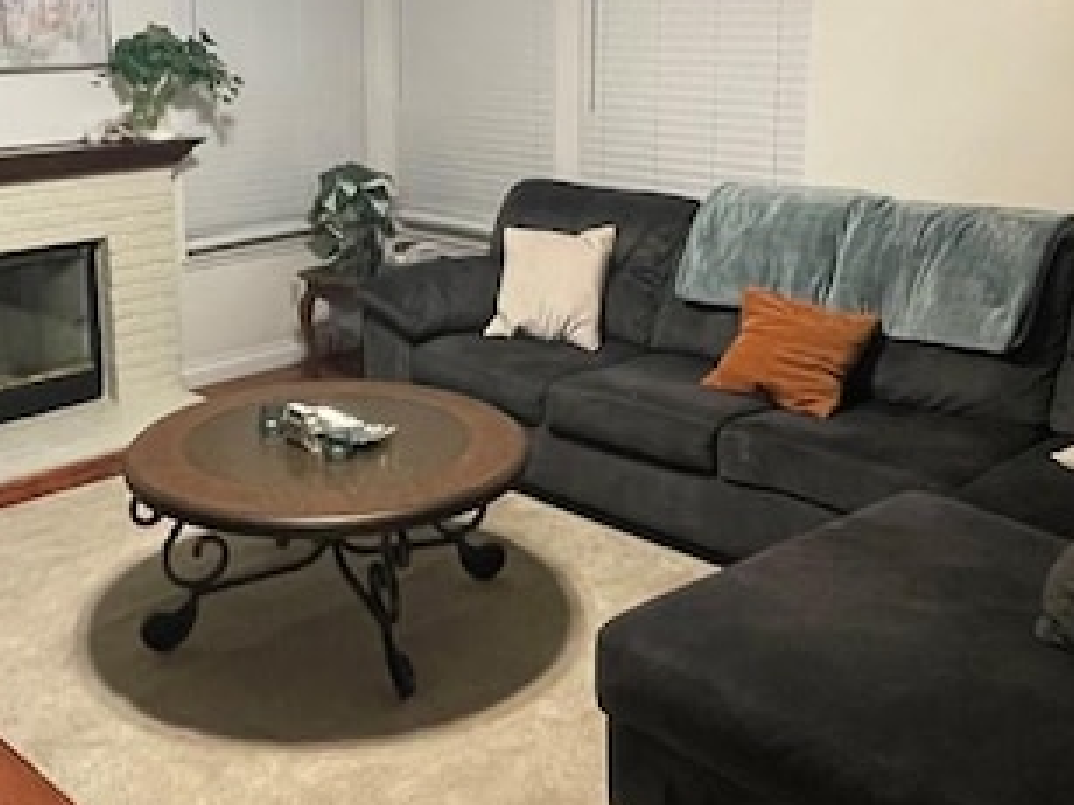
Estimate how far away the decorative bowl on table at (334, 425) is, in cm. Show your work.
Opposite edges: (279, 411), (384, 446)
Real size ≈ 27.9 cm
Size in the image = √((384 − 279)² + (446 − 411)²) = 111 px
Focal length ≈ 1280 px
Distance from the camera = focal length × real size / size in the image = 1280 × 27.9 / 111 = 321.7 cm
